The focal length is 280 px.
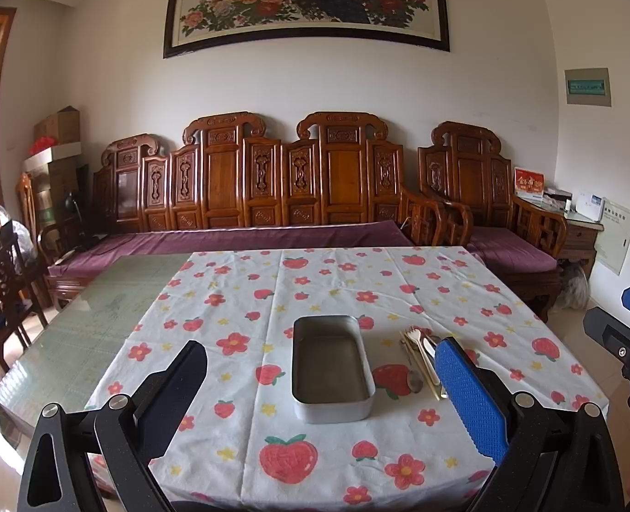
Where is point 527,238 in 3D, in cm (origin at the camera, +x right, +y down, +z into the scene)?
(128.5, -11.2, 135.2)

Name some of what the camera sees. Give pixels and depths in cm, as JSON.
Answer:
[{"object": "tin", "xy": [331, 368], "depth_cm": 47.8}, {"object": "cloth", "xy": [275, 478], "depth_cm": 28.3}]

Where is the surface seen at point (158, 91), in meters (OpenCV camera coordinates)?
(-1.013, -1.066, 1.390)

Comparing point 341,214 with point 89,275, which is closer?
point 89,275

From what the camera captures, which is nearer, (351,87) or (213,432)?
(213,432)

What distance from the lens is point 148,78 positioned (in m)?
1.35

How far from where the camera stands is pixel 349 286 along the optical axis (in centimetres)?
74.1

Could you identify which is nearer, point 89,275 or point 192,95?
point 89,275

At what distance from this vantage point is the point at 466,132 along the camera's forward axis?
1.46 meters

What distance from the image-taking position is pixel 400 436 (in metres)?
0.34

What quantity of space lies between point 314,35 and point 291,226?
3.832ft

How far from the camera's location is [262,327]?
0.59 m

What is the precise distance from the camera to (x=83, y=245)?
53.13 inches

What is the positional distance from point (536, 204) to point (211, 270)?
1.81m

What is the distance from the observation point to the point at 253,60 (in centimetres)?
135.6

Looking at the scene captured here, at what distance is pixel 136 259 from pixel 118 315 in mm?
389

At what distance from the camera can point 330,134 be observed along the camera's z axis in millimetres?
1498

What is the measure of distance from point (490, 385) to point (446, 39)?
78.50 inches
